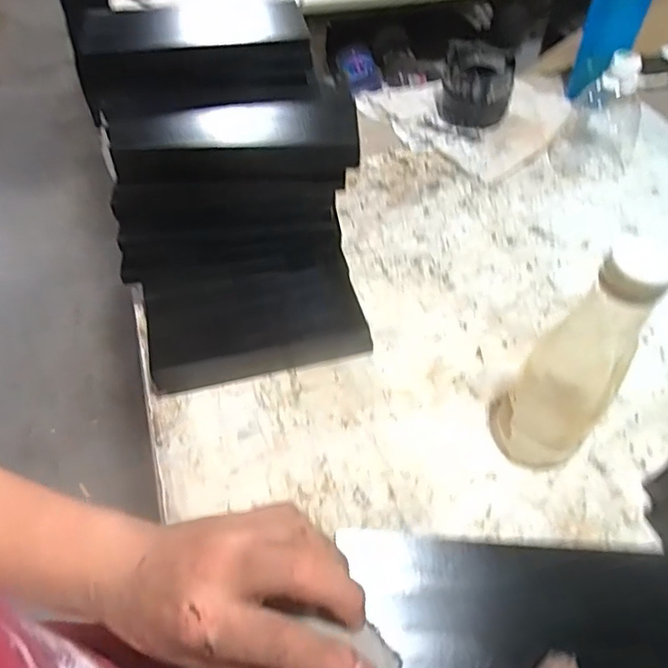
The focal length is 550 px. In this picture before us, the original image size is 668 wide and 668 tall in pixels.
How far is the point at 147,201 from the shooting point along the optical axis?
1.651 ft

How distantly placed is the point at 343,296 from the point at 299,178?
0.401 ft

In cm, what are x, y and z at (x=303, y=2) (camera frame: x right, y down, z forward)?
(-7.1, -78.3, 129.2)

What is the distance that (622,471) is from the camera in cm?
49.7

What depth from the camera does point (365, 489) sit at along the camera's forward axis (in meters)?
0.481

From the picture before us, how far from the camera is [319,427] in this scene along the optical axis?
520mm

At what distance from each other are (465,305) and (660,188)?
375 millimetres

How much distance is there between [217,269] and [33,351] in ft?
6.155

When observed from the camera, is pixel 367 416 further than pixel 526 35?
No

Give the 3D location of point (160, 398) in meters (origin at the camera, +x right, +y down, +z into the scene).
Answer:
(-0.170, 0.063, 0.538)

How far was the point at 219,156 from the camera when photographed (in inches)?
18.57

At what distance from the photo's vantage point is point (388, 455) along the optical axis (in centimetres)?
50.2

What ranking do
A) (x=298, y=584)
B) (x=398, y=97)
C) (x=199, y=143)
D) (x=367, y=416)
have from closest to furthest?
(x=298, y=584) < (x=199, y=143) < (x=367, y=416) < (x=398, y=97)

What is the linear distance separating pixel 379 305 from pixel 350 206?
7.60 inches

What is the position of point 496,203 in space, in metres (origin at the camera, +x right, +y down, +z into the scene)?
(0.220, -0.176, 0.740)

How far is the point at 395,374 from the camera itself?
55.6 cm

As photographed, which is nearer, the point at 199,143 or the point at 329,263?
the point at 199,143

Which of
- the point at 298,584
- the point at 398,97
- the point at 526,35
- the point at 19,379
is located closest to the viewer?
the point at 298,584

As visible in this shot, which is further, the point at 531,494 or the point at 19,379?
the point at 19,379

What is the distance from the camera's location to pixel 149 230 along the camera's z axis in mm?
526

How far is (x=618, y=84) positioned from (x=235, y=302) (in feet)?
1.825

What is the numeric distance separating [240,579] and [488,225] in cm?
58.6

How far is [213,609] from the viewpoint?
0.775 ft
